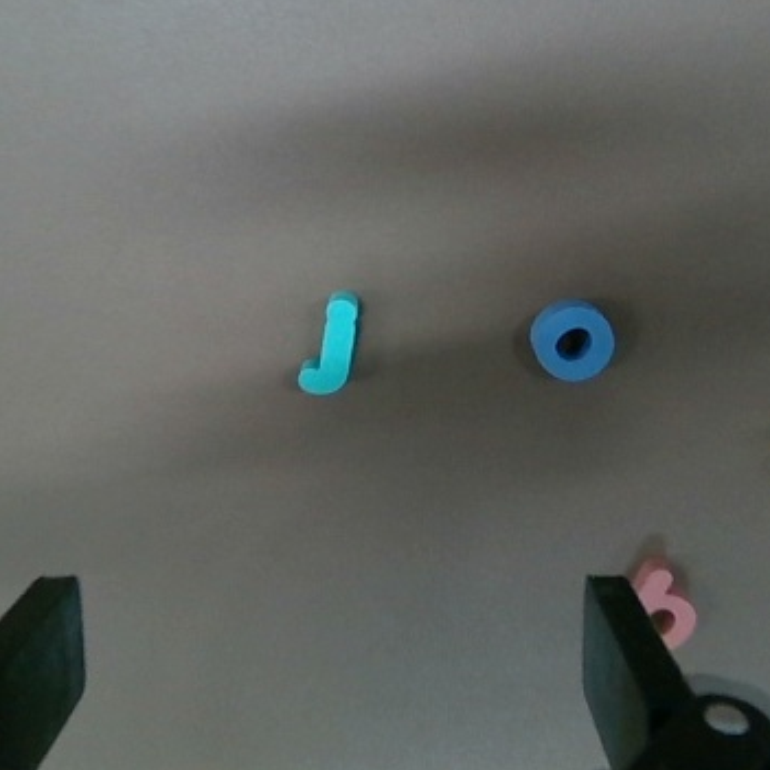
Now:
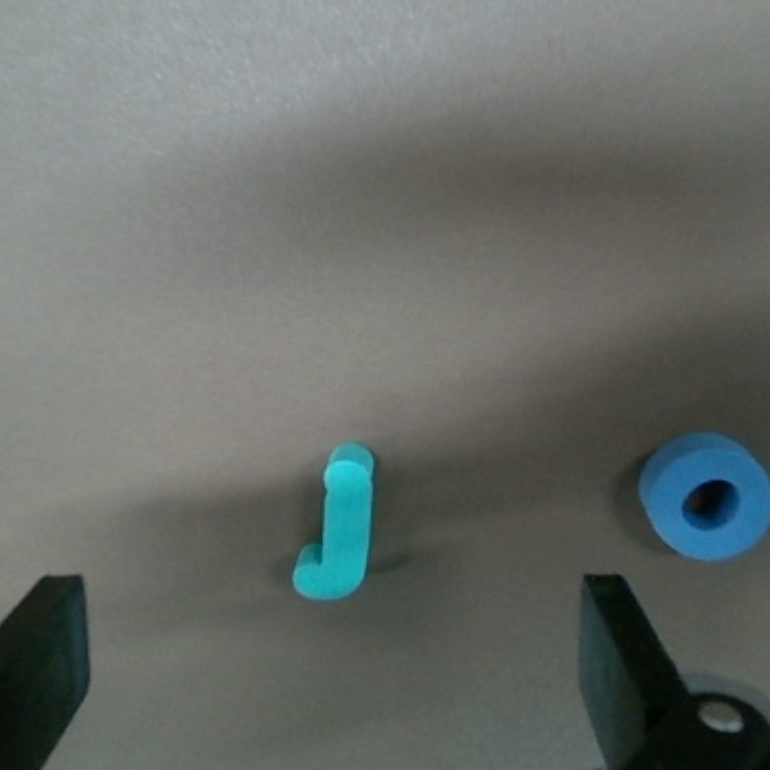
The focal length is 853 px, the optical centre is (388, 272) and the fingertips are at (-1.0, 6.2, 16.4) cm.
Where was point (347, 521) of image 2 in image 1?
[338, 342]
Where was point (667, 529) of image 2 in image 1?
[547, 360]
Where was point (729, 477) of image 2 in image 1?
[586, 326]
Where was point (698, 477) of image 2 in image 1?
[567, 326]
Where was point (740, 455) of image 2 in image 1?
[594, 312]
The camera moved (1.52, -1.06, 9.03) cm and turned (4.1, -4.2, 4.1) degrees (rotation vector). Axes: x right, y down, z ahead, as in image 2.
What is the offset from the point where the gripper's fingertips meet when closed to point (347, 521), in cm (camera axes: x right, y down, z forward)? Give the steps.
Same point in image 1: (338, 342)
Lens distortion: small
With the camera's turn undone = (338, 342) rotated by (-4.1, 4.2, -4.1) degrees = (408, 405)
Shift in y = 405 - 521 = -116 px
Pixels from centre = 405 - 272 = 133 px
Depth = (focal length × move down - pixels from centre × move ahead) / shift = (853 × (-1.06) - 133 × 9.03) / (-116) = (-904.18 - 1200.99) / (-116) = -2105.17 / (-116) = 18.1 cm
Right of the camera = (x - centre x) × depth / focal length = (347 - 388) × 18.1 / 853 = -0.9 cm
Down from the camera = (y - centre y) × depth / focal length = (521 - 272) × 18.1 / 853 = 5.3 cm
Offset = (right, down, depth) - fingertips = (-0.9, 5.3, 18.1) - (-1.0, 6.2, 16.4) = (0.1, -0.9, 1.7) cm
Would the fingertips close on that exact spot? no
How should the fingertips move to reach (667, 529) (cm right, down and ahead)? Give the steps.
Same point in image 1: (547, 360)
Lens distortion: small
With the camera's turn undone = (547, 360) rotated by (-4.1, 4.2, -4.1) degrees = (623, 410)
Shift in y = 410 - 529 = -119 px
Pixels from centre = 410 - 272 = 138 px
Depth = (focal length × move down - pixels from centre × move ahead) / shift = (853 × (-1.06) - 138 × 9.03) / (-119) = (-904.18 - 1246.14) / (-119) = -2150.32 / (-119) = 18.1 cm
Right of the camera = (x - centre x) × depth / focal length = (667 - 388) × 18.1 / 853 = 5.9 cm
Down from the camera = (y - centre y) × depth / focal length = (529 - 272) × 18.1 / 853 = 5.5 cm
Offset = (right, down, depth) - fingertips = (5.9, 5.5, 18.1) - (-1.0, 6.2, 16.4) = (6.9, -0.7, 1.7) cm
Would the fingertips close on that exact spot? no
